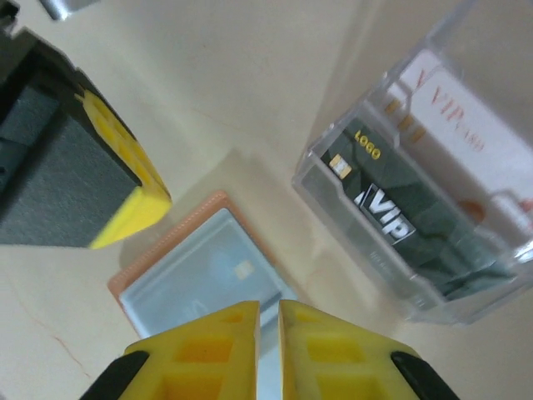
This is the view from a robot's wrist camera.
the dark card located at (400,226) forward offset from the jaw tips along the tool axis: 6 cm
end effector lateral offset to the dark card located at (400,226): Right 6 cm
